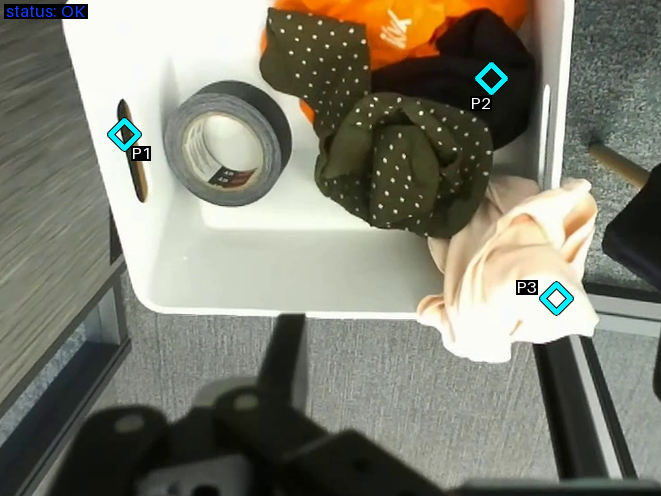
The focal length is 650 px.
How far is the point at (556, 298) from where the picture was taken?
0.493 meters, roughly.
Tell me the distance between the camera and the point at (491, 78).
0.547 meters.
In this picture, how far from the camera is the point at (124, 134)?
Somewhere near 0.613 meters.
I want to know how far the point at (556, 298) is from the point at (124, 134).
0.407 meters or so.
